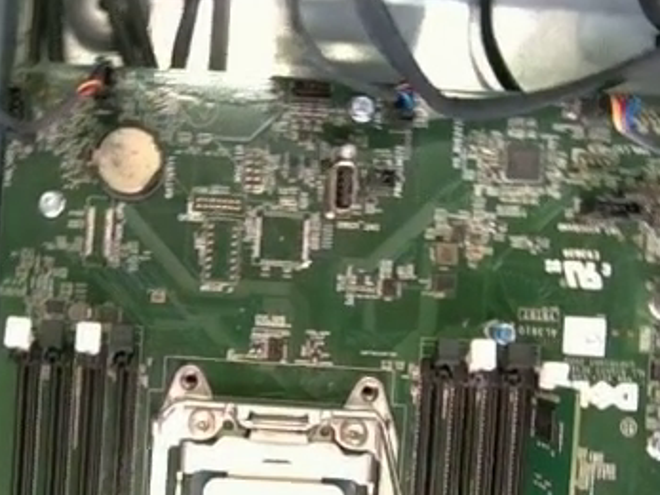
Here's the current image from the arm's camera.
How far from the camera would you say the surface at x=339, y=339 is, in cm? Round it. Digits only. 24
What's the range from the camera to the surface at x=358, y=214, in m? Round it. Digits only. 0.24
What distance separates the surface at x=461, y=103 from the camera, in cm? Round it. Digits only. 23
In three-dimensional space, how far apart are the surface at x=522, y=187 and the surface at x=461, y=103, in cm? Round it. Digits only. 4
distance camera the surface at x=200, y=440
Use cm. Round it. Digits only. 22
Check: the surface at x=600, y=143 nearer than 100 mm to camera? No.
